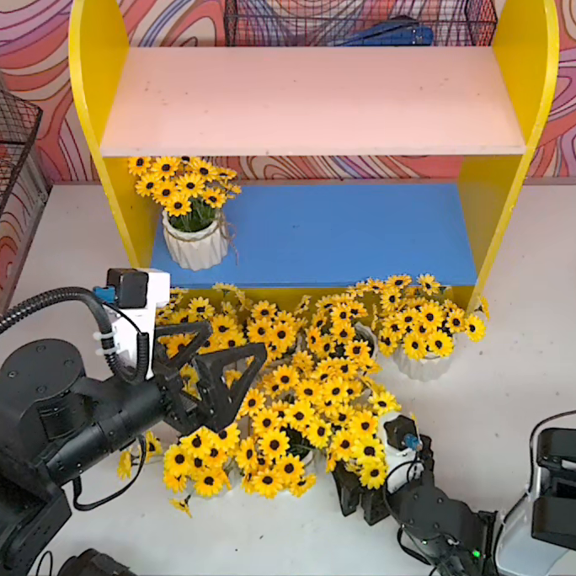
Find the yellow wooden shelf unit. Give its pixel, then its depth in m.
(488, 104), 0.744 m
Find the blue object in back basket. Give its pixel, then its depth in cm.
(404, 32), 90.2 cm
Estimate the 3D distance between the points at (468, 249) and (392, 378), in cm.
23.4
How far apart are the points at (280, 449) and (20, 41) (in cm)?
77.5
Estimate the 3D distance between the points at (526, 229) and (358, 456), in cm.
61.1
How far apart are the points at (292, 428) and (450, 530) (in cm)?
21.5
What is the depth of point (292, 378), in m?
0.78
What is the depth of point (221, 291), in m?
0.91
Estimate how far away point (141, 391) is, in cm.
52.7
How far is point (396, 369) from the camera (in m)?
0.97
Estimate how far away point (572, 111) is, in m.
1.15
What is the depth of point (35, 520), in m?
0.44
